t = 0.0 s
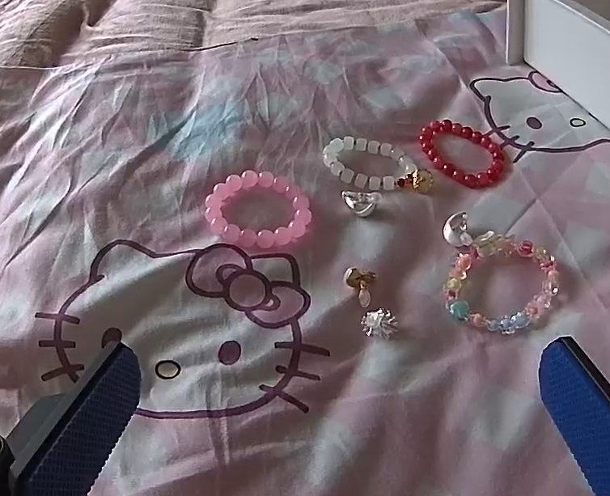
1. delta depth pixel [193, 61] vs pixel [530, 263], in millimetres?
194 millimetres
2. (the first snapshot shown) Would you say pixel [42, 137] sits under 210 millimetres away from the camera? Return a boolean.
false
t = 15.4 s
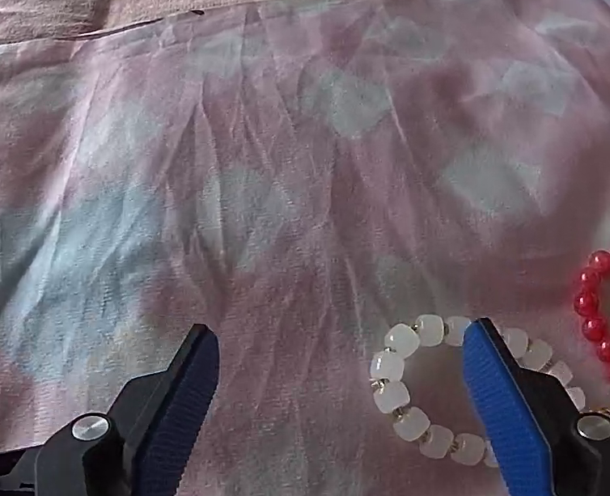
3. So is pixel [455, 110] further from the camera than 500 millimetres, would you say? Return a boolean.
false
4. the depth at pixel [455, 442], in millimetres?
141 millimetres
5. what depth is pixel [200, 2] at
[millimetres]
270 millimetres
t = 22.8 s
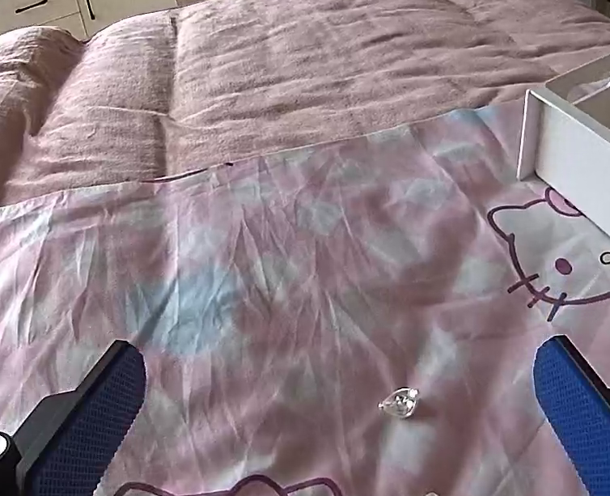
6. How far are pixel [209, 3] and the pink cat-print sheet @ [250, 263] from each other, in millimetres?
709 millimetres
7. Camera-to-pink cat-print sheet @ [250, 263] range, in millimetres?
381 millimetres
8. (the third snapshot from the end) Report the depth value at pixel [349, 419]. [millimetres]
249 millimetres
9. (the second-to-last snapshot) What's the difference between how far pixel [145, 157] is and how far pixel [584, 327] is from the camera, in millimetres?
34 millimetres
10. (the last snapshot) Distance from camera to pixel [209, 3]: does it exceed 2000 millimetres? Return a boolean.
false
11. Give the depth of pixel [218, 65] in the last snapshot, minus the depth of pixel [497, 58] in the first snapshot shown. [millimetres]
192 millimetres
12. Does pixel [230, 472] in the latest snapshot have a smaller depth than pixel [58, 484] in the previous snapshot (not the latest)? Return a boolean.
false
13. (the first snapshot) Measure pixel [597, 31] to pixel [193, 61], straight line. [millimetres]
400 millimetres
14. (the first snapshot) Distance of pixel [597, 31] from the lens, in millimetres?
319 millimetres
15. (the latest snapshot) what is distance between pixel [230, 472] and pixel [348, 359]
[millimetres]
109 millimetres
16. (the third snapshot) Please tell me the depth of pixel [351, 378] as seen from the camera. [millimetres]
320 millimetres
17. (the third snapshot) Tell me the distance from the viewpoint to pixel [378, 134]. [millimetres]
491 millimetres
